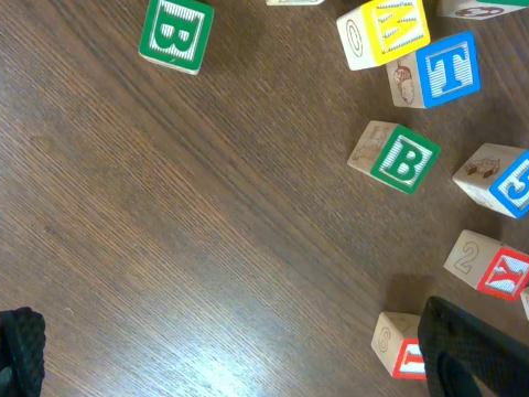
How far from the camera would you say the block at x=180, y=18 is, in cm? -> 16.7 cm
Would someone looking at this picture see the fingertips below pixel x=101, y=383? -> no
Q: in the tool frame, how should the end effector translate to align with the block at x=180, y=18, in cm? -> left: 1.9 cm, up: 7.5 cm
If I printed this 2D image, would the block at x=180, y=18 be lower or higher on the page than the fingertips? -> higher
